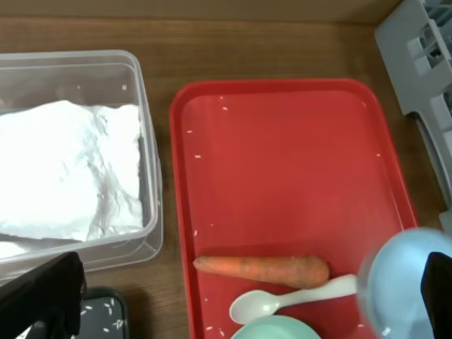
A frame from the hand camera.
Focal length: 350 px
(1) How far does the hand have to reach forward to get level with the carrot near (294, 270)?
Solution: 8.0 inches.
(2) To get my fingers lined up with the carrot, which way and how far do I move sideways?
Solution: Right by 1.6 inches.
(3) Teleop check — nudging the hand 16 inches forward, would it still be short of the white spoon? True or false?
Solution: False.
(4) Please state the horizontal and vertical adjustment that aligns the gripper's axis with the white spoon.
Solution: Right by 0.0 inches; down by 9.5 inches.
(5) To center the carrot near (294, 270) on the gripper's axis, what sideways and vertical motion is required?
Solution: Right by 1.6 inches; down by 8.2 inches.
